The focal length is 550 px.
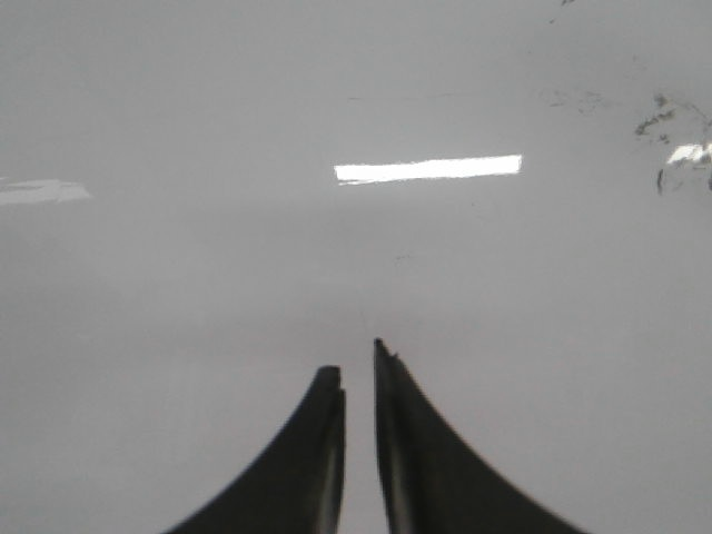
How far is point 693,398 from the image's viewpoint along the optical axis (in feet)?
1.105

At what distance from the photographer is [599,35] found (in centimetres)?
32.8

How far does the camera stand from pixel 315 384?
0.334ft

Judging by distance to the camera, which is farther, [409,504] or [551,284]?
[551,284]

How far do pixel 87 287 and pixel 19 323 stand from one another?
56mm

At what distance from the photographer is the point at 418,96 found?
1.104ft

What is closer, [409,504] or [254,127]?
[409,504]

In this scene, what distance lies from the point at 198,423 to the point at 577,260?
26.4cm

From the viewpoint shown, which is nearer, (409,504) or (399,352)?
(409,504)

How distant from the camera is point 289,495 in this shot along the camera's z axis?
2.72 inches

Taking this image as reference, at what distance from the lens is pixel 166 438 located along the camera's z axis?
36.7cm

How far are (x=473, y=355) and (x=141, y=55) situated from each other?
282mm

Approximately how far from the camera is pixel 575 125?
13.08 inches

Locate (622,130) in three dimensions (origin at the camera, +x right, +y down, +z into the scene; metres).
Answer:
(0.161, -0.074, 0.330)

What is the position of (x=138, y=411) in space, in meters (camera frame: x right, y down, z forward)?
(-0.143, 0.105, 0.368)

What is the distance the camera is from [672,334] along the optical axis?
33.6 centimetres

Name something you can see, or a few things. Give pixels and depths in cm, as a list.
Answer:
- board (167,278): 35.9 cm

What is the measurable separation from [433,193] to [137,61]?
0.205 meters
